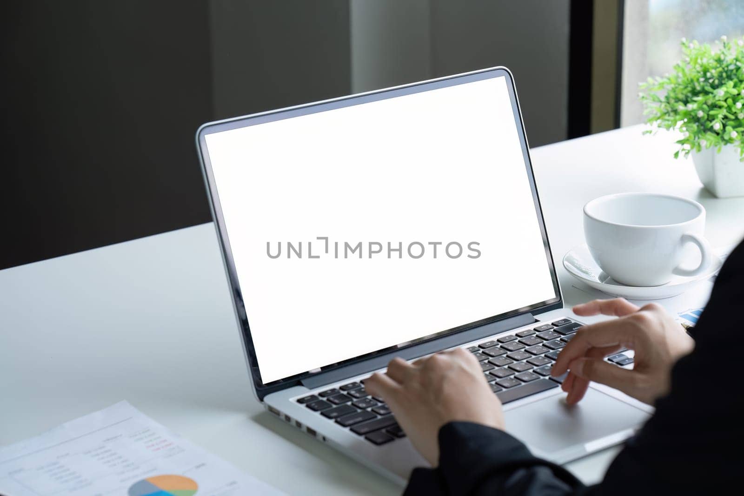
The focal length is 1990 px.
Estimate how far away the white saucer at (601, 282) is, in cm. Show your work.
Endpoints: (561, 262), (714, 273)
Real size ~ 12.2 cm
Size in pixels = sqrt((714 - 561)**2 + (273 - 262)**2) = 153 px
Depth = focal length * real size / size in pixels = 1990 * 12.2 / 153 = 158.7 cm
